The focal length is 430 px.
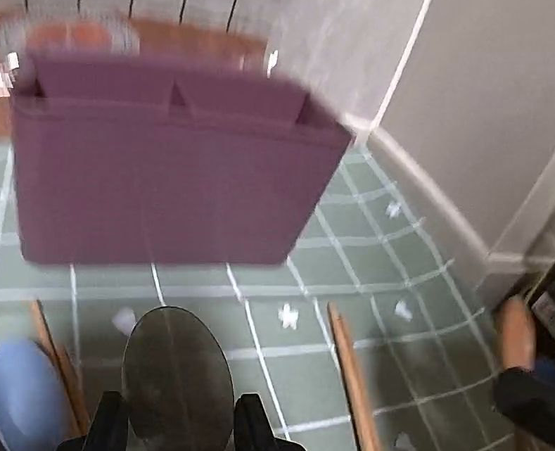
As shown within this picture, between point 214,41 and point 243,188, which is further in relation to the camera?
point 214,41

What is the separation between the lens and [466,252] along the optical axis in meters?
0.335

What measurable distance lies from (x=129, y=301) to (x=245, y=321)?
2.70 inches

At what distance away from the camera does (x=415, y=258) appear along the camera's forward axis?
352 mm

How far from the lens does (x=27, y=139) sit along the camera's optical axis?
0.569 ft

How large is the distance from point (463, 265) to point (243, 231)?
192 millimetres

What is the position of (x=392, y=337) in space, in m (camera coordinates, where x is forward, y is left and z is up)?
(0.287, -0.082, -0.074)

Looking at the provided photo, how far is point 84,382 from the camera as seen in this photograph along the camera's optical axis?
0.591 ft

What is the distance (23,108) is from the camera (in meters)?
0.163

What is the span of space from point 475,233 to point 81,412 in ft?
1.057

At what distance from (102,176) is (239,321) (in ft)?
0.372

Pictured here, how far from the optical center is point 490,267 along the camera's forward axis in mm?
321

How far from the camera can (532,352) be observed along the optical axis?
154 millimetres

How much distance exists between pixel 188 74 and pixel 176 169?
8.3cm

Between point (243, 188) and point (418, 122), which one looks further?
point (418, 122)

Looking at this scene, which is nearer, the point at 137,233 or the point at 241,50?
the point at 137,233

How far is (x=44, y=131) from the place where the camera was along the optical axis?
17.3 cm

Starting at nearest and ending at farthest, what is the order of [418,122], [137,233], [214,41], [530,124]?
1. [137,233]
2. [530,124]
3. [214,41]
4. [418,122]

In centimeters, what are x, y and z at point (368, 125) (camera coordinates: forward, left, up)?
(45.3, -10.0, 10.8)

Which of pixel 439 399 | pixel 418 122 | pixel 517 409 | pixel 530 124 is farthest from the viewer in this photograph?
pixel 418 122

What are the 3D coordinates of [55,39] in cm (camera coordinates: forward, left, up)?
(28.4, 16.1, 15.3)

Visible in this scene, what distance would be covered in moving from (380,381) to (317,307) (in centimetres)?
6.4

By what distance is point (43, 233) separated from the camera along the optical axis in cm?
21.2
